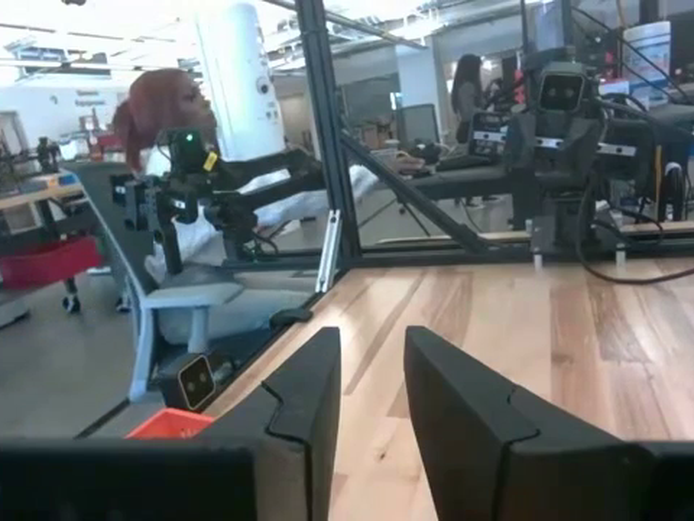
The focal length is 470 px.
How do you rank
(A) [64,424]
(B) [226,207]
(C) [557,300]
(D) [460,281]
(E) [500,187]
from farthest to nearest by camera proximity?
(A) [64,424], (E) [500,187], (B) [226,207], (D) [460,281], (C) [557,300]

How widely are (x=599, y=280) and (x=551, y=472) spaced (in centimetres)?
64.6

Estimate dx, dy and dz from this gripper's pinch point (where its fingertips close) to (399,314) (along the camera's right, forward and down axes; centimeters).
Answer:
(6.2, 50.9, 5.2)

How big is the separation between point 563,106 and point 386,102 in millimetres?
4072

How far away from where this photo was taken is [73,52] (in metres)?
4.555

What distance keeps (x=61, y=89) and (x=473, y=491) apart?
565.6 centimetres

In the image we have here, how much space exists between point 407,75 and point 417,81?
4.22 inches

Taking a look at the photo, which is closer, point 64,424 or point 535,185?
point 535,185

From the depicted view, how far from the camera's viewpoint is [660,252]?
2.172ft

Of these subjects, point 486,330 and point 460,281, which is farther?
point 460,281

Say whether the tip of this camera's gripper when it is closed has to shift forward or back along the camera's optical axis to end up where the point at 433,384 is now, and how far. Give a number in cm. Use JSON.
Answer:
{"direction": "back", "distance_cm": 2.4}

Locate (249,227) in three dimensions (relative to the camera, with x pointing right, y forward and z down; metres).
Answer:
(-0.191, 0.911, -0.063)

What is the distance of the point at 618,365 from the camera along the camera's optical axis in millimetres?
434

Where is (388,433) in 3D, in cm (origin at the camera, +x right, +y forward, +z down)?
(3.4, 39.3, 14.4)

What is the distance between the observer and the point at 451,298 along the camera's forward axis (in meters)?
0.639

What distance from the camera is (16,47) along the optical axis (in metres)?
4.333

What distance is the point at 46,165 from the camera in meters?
3.555

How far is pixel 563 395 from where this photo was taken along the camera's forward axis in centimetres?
40.5

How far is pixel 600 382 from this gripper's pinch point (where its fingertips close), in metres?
0.381

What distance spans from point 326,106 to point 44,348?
303.4 centimetres

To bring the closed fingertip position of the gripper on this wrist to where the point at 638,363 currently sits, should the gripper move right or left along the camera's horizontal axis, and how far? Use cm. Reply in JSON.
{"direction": "right", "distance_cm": 25.7}

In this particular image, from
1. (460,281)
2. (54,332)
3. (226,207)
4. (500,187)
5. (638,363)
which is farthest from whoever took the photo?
(54,332)

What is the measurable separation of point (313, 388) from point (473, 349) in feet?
1.500

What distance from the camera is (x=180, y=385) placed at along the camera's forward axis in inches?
17.22

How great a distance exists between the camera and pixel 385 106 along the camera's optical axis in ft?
14.468

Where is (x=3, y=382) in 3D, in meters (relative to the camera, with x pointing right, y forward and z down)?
(-1.938, 2.546, 0.689)

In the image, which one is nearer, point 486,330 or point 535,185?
point 486,330
